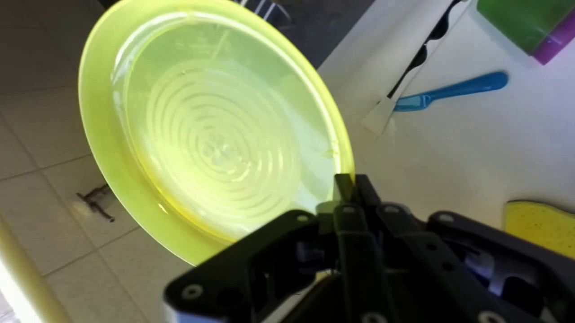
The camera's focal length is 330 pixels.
**Which has the larger distance to the camera, the point at (325,220) or the lime-yellow plastic plate located at (220,134)?**
The lime-yellow plastic plate located at (220,134)

**Which has the larger distance to the camera, the point at (422,153) or the point at (13,128)?**
The point at (422,153)

**Which has the larger distance to the camera, the point at (294,118) or the point at (366,229)?**
The point at (294,118)

**Which has the larger distance to the camera, the point at (438,214) or the point at (276,135)?**
The point at (276,135)

**Any idea how far the point at (294,118) is from the lime-yellow plastic plate located at (220,134)? Round it.**
0.05 m

